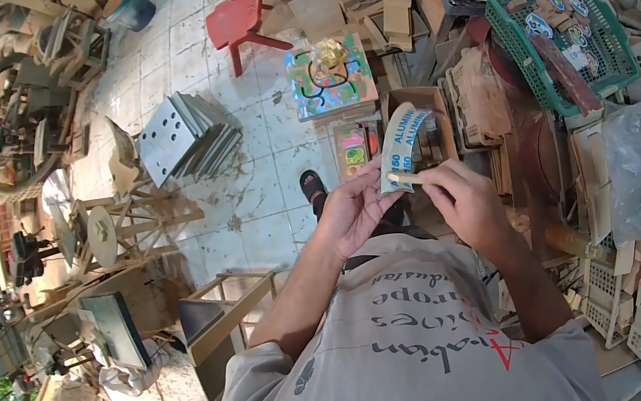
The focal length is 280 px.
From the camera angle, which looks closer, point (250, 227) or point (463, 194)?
point (463, 194)

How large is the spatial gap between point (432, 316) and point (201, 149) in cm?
124.3

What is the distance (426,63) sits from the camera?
3.737 ft

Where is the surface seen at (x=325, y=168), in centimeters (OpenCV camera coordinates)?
(2.4, -15.2, 132.7)

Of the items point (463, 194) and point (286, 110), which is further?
point (286, 110)

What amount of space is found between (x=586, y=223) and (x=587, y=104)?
0.751 feet

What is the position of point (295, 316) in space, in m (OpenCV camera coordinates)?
(-0.035, 0.152, 0.343)

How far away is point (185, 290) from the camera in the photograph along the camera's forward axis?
1510 millimetres

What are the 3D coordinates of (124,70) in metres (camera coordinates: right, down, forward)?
(-1.534, -1.026, 1.575)

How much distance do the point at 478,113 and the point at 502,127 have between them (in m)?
0.088

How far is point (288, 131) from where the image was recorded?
4.477ft

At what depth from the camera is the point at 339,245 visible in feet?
1.131

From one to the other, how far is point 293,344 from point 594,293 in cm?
75.6

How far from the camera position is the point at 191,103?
1.185m

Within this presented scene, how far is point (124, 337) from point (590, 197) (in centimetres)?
148.3

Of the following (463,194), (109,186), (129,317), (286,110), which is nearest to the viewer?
(463,194)

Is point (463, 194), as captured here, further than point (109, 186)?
No

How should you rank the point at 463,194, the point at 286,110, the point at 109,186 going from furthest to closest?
the point at 109,186
the point at 286,110
the point at 463,194

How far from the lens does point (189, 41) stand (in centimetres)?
147.8

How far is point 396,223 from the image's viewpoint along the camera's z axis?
120.5 cm

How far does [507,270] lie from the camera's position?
27.4cm

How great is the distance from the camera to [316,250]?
342mm

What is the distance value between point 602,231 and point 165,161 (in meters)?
1.463
